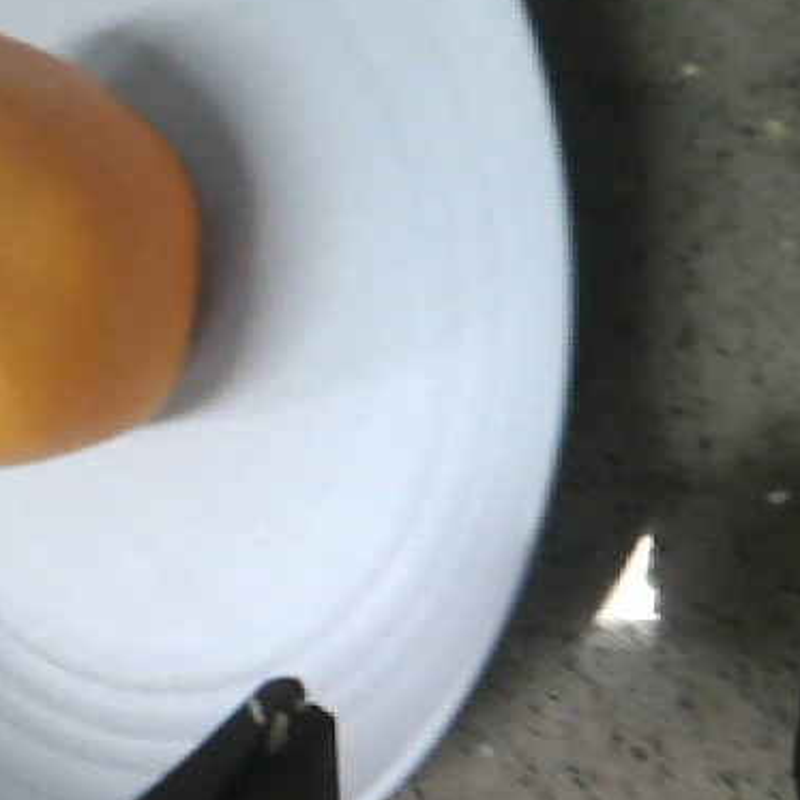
To reach the orange at column 26, row 215, which way would the plate at column 322, row 520 need to slide across the image, right or left?
left
To get to the orange at column 26, row 215, what vertical direction in the photo does the plate at column 322, row 520 need to move in?
up
